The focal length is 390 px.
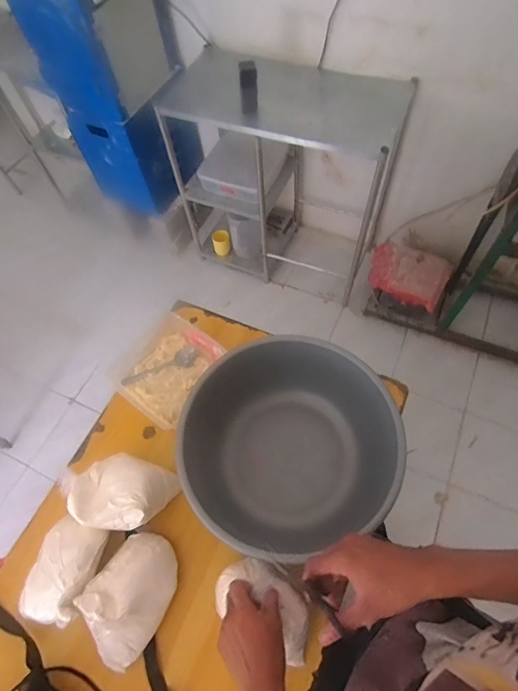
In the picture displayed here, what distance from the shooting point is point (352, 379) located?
0.726 meters

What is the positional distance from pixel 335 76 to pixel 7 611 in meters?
1.674

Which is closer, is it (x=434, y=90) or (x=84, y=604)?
(x=84, y=604)

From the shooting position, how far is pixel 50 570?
65.3 cm

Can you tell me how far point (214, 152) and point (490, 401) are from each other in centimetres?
149.8

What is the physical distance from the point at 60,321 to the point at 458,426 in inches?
72.67

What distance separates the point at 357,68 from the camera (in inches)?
50.39

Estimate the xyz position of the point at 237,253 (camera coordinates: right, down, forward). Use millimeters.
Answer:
(-103, -442, 1873)

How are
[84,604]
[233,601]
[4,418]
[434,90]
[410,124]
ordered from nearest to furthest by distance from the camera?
[233,601] < [84,604] < [434,90] < [410,124] < [4,418]

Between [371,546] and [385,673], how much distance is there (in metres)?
0.147

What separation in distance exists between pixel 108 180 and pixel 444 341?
1605 millimetres

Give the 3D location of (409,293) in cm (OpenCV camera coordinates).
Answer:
(58.5, -20.3, 152.4)

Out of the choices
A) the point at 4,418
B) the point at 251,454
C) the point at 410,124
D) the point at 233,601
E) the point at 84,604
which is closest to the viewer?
the point at 233,601

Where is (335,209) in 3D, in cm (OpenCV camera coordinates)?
(35.6, -63.0, 182.0)

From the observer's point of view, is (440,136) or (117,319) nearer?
(440,136)

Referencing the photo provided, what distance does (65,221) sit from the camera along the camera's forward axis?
2.054 m

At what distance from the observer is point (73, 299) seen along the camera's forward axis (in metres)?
1.939

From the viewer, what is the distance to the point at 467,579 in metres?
0.413

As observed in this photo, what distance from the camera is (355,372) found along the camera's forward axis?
2.325 ft

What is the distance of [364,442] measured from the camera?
773 mm

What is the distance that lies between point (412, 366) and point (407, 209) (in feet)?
2.193

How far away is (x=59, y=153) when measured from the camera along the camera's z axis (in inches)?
72.81

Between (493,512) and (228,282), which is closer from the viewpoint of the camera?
(493,512)
